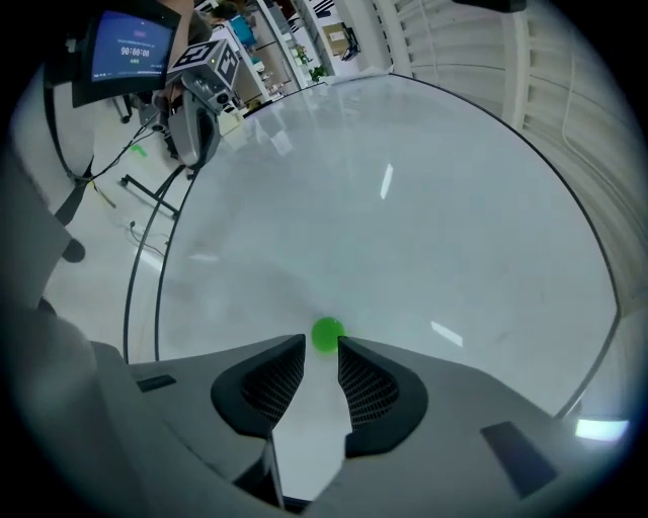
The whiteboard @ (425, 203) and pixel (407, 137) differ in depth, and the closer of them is the whiteboard @ (425, 203).
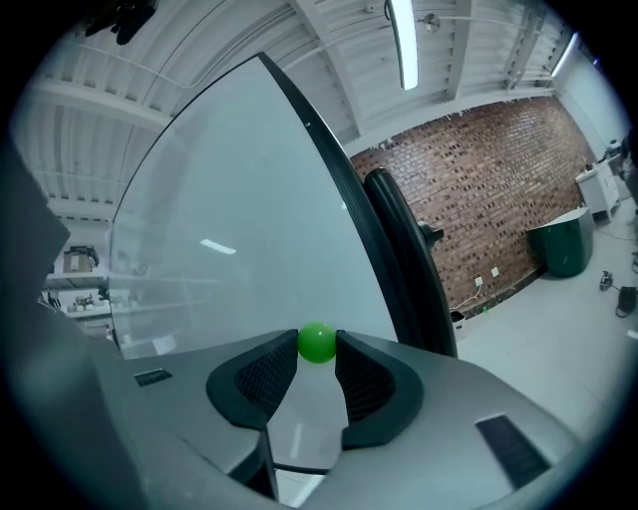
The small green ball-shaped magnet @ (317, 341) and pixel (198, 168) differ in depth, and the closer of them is the small green ball-shaped magnet @ (317, 341).
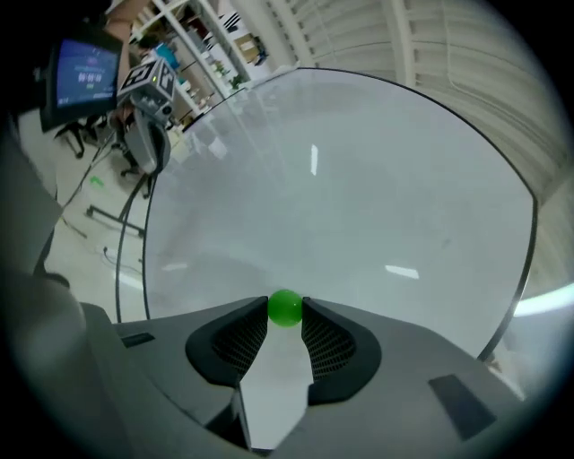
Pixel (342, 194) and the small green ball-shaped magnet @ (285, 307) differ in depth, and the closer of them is the small green ball-shaped magnet @ (285, 307).
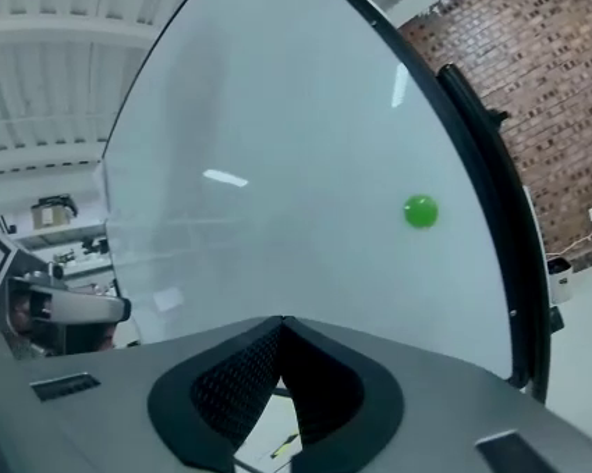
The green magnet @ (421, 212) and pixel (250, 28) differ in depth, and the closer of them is the green magnet @ (421, 212).
